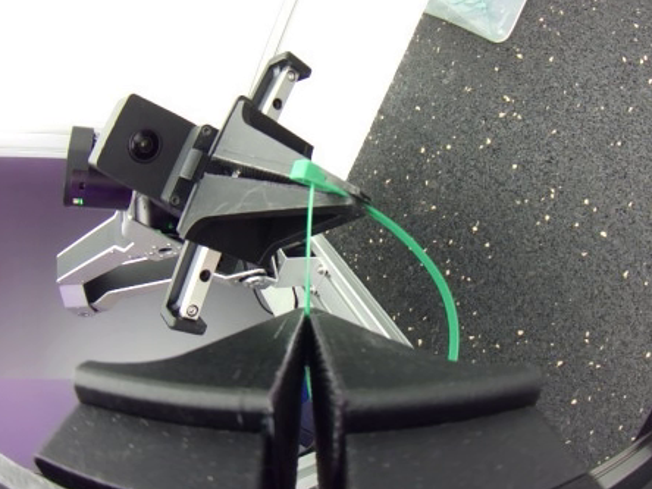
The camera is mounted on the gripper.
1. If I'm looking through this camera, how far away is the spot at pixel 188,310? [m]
Approximately 0.158m
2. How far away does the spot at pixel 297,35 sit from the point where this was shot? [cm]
Approximately 59.0cm
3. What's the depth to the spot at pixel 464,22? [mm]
Approximately 274mm
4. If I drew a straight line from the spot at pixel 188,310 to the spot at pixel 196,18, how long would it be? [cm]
Approximately 63.5cm
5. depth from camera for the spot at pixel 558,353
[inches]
Approximately 9.6in
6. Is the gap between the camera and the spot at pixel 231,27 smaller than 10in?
No
